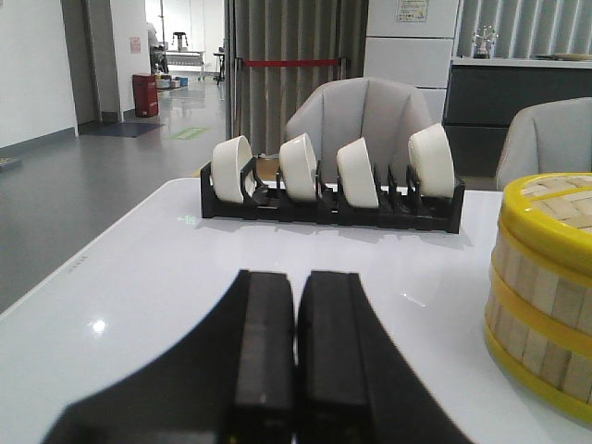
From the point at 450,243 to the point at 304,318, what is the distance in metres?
0.598

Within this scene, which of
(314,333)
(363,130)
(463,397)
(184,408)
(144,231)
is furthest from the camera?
(363,130)

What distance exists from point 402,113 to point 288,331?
1471 mm

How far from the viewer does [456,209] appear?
683 mm

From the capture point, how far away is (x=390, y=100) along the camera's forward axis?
4.996 feet

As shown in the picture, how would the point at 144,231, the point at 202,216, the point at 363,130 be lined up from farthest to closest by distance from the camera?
the point at 363,130 → the point at 202,216 → the point at 144,231

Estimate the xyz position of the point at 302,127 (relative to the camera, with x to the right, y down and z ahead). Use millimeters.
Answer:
(21, -250, 1524)

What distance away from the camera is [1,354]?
1.337 ft

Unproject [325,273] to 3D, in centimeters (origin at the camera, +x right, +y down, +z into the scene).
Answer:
(0.8, 1.9, 12.3)

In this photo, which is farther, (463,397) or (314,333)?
(463,397)

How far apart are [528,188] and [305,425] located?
0.397 m

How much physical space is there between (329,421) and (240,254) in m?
0.540

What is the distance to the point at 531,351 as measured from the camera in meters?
0.374

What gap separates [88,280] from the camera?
0.536 metres

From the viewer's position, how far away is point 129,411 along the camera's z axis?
7.1 cm

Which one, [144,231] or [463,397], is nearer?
[463,397]

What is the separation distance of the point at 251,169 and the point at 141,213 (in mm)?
195

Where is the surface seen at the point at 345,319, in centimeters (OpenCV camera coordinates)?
(1.1, 2.7, 10.3)

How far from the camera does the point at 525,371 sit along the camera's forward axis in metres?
0.379

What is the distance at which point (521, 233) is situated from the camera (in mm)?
369

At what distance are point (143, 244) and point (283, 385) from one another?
1.929 ft

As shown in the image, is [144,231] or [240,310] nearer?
[240,310]

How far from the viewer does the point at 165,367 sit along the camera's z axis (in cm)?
8.3
